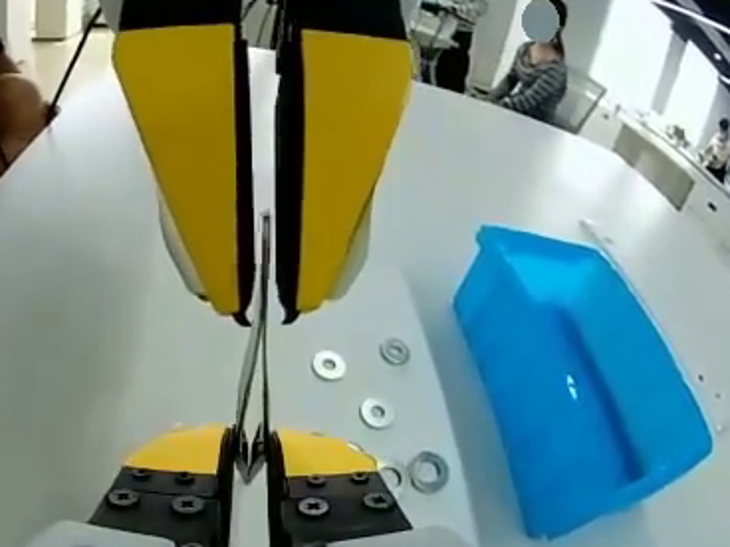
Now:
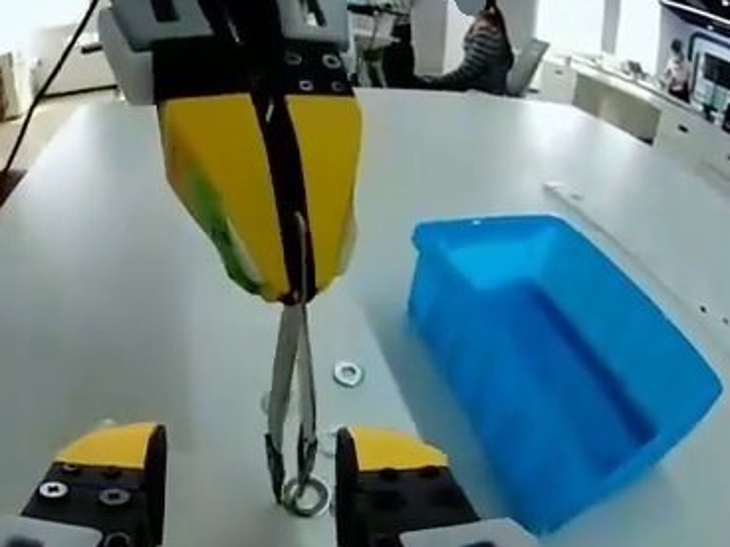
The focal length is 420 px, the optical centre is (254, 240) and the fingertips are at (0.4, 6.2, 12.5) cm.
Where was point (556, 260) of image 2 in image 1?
[589, 293]
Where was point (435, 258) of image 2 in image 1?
[494, 259]
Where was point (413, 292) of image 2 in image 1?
[463, 287]
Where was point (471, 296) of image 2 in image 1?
[517, 305]
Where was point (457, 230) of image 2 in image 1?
[516, 240]
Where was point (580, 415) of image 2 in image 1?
[586, 441]
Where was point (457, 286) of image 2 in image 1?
[508, 291]
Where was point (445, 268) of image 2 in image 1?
[502, 271]
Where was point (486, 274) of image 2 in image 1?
[538, 287]
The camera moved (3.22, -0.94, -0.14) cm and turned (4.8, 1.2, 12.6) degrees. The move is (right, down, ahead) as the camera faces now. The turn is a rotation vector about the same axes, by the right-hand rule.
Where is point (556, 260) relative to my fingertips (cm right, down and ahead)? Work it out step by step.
Same point in image 1: (589, 293)
Lens distortion: too large to triangulate
Depth by eye ~ 22.3 cm
Right of the camera ~ 19.8 cm
Down from the camera ~ 1.3 cm
Offset = (right, down, depth) - fingertips = (19.8, 1.3, 22.3) - (0.4, 6.2, 12.5) = (19.4, -4.9, 9.8) cm
Is that point where the fingertips would close? no
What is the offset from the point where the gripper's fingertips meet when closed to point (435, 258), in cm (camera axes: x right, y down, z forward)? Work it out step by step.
Same point in image 1: (494, 259)
Lens distortion: too large to triangulate
Depth by eye ~ 19.3 cm
Right of the camera ~ 8.9 cm
Down from the camera ~ 0.9 cm
Offset = (right, down, depth) - fingertips = (8.9, 0.9, 19.3) - (0.4, 6.2, 12.5) = (8.5, -5.3, 6.8) cm
Is that point where the fingertips would close? no
